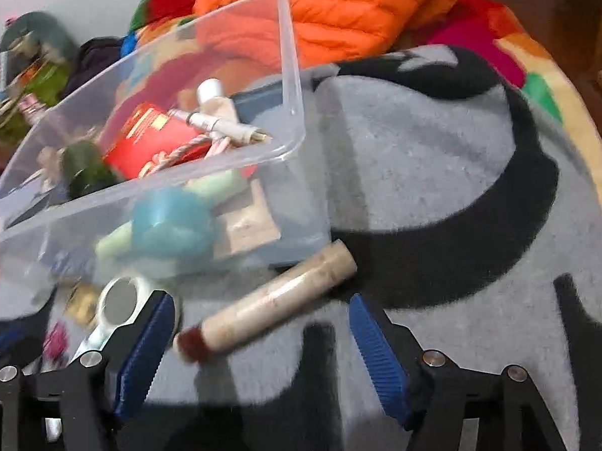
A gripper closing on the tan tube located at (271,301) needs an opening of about 1.8cm.
